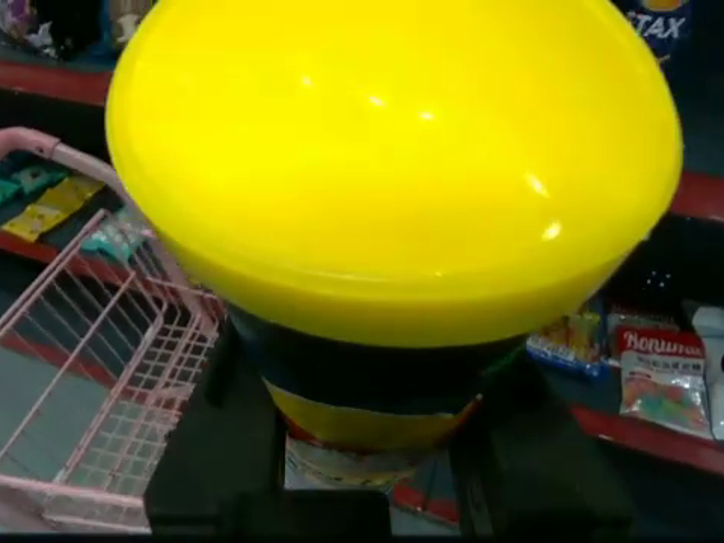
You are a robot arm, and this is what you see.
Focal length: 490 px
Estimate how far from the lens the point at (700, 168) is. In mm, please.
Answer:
Its depth is about 519 mm.
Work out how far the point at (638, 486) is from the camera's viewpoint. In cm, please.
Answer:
Close to 105.9 cm.
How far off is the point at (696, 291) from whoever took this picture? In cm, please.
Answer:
It's about 94.7 cm away.
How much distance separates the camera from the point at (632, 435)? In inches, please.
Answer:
The depth is 31.0 in.
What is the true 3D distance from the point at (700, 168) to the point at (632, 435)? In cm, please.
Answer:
Approximately 45.3 cm.
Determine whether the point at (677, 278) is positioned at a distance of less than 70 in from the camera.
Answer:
yes
